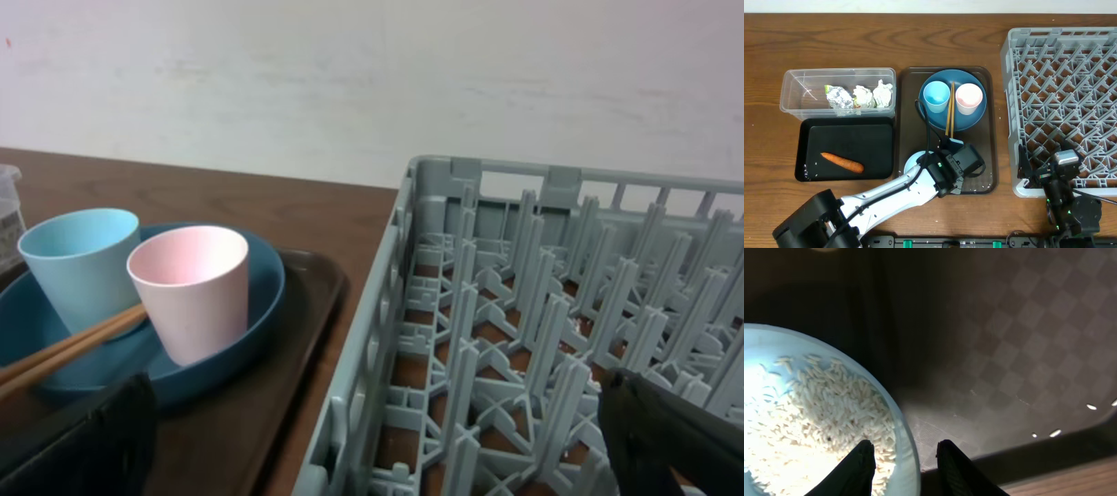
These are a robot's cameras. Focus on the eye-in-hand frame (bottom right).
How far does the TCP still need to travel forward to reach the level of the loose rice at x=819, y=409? ~2.5 centimeters
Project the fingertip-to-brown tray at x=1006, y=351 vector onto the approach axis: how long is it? ~4.6 centimeters
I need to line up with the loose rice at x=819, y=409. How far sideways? 4.3 centimeters to the left
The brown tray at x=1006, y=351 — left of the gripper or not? no
